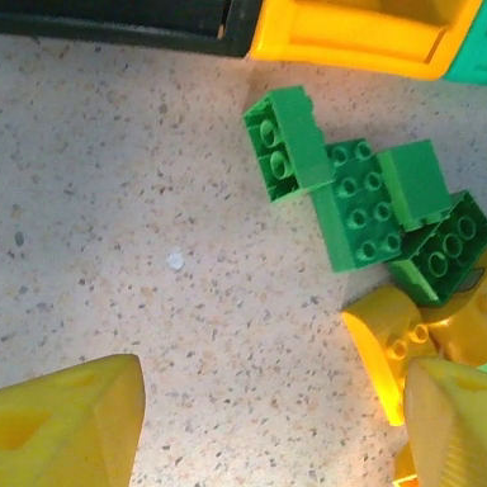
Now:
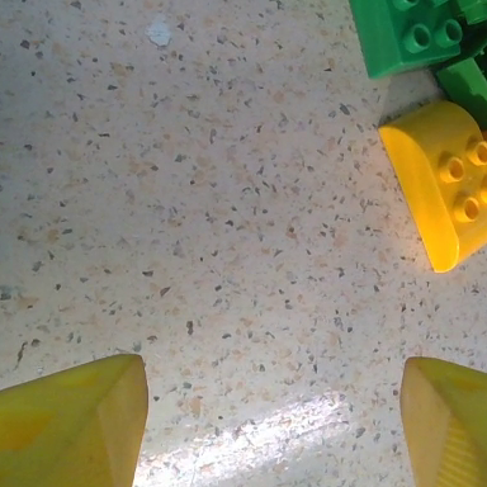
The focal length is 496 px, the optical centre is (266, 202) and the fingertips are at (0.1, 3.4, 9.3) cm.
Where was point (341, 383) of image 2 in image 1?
out of view
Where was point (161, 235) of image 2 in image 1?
[176, 416]
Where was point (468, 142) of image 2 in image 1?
[409, 324]
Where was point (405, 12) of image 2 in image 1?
[356, 231]
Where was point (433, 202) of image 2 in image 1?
[384, 373]
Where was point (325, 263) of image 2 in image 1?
[301, 426]
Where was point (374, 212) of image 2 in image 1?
[340, 380]
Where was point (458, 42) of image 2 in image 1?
[398, 248]
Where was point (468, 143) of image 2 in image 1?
[409, 325]
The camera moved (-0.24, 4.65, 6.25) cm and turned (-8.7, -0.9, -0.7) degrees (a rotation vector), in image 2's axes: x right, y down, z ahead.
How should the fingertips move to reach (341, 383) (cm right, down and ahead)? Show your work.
Match in image 1: out of view, so can't triangulate
Depth ≈ 17.8 cm
Right of the camera = (x − centre x) × depth ÷ focal length = (341 − 266) × 17.8 ÷ 496 = 2.7 cm
Down from the camera = (y − centre y) × depth ÷ focal length = (383 − 202) × 17.8 ÷ 496 = 6.5 cm
From the fingertips = (right, down, depth) − fingertips = (2.7, 6.5, 17.8) − (0.1, 3.4, 9.3) = (2.6, 3.1, 8.5) cm
If I closed now, would that point be between the fingertips? no
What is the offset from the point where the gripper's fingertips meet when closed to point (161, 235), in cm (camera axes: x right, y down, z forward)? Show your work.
Match in image 1: (176, 416)
Lens distortion: small
With the camera's turn undone = (176, 416) rotated by (8.7, 0.9, 0.7) degrees = (186, 330)
Disparity in y = 330 − 235 = 95 px
Pixels from centre = 330 − 202 = 128 px
Depth = (focal length × move down − pixels from centre × move ahead) ÷ disparity = (496 × 4.65 − 128 × 6.25) ÷ 95 = (2306.4 − 800) ÷ 95 = 1506.4 ÷ 95 = 15.9 cm
Right of the camera = (x − centre x) × depth ÷ focal length = (161 − 266) × 15.9 ÷ 496 = -3.4 cm
Down from the camera = (y − centre y) × depth ÷ focal length = (235 − 202) × 15.9 ÷ 496 = 1.1 cm
From the fingertips = (right, down, depth) − fingertips = (-3.4, 1.1, 15.9) − (0.1, 3.4, 9.3) = (-3.5, -2.3, 6.6) cm
If I closed now, would that point be between the fingertips? no
